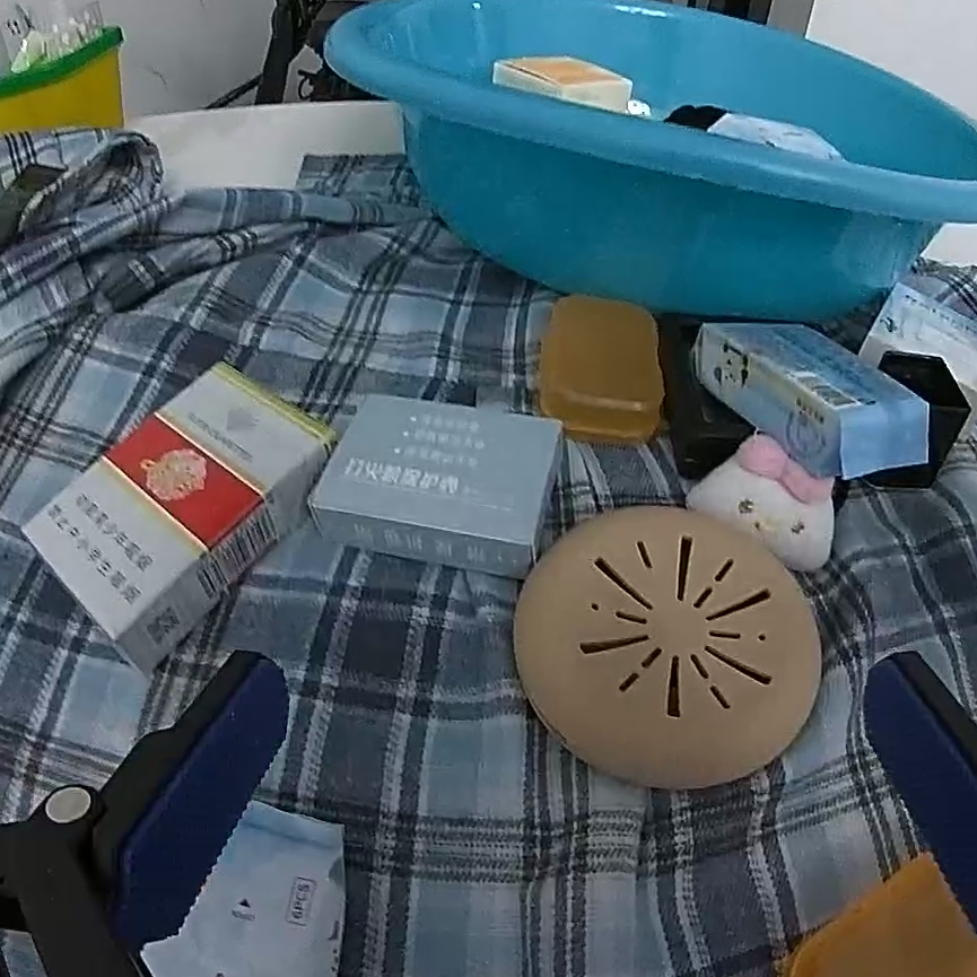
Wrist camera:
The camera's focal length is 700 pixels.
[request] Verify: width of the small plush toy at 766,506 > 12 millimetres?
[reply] yes
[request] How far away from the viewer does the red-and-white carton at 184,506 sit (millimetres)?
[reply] 167 millimetres
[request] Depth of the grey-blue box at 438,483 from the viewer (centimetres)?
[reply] 18.7 centimetres
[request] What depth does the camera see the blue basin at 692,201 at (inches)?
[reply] 8.3 inches
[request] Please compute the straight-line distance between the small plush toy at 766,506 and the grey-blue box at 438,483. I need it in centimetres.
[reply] 9.4 centimetres
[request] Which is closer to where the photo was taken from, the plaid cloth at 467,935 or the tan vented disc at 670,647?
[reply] the plaid cloth
